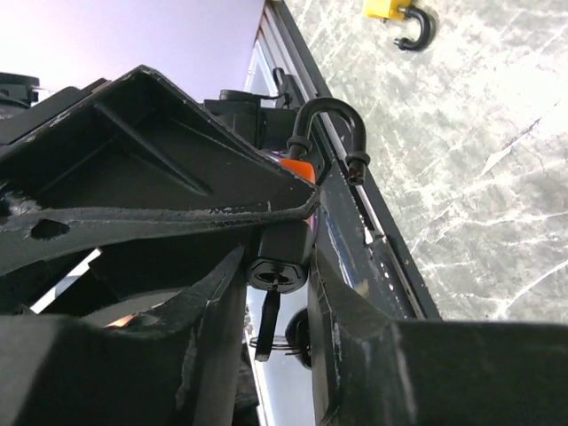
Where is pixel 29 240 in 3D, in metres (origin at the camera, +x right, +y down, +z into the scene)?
(-0.073, 0.008, 0.097)

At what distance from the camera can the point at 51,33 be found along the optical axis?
58.3 centimetres

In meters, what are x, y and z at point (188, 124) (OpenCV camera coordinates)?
(-0.039, -0.033, 0.133)

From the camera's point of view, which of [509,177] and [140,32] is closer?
[509,177]

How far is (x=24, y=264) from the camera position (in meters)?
0.102

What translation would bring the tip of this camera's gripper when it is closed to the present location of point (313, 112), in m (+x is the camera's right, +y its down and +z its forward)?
(0.015, -0.061, 0.001)

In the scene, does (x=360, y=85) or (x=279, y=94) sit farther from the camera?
(x=279, y=94)

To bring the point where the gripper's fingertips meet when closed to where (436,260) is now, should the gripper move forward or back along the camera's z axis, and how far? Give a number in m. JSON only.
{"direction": "forward", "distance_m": 0.149}

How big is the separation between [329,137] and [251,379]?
2.390 ft

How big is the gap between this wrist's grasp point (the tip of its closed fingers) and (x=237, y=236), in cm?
2.4

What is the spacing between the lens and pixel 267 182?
0.401 feet

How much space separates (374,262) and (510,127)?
7.39 inches

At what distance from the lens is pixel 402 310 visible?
33.7cm

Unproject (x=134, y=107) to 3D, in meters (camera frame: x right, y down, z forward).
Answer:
(-0.057, -0.038, 0.127)

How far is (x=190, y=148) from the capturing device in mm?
128

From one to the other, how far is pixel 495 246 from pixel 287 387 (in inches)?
19.28

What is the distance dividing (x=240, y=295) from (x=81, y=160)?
0.071 meters

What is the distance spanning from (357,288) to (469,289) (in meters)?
0.150

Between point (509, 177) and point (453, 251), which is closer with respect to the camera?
point (509, 177)

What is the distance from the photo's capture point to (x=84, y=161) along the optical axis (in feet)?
0.390

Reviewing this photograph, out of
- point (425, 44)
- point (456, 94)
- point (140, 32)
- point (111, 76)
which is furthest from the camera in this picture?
point (111, 76)

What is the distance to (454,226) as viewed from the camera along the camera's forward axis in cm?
27.9

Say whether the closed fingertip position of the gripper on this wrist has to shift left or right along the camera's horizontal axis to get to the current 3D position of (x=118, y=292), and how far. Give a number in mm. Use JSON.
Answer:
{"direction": "left", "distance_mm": 67}

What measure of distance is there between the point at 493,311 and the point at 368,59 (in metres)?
0.275

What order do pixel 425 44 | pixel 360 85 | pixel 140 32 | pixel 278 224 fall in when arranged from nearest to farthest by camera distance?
pixel 278 224, pixel 425 44, pixel 360 85, pixel 140 32

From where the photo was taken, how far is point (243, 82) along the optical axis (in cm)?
76.8

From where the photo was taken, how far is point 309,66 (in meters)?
0.506
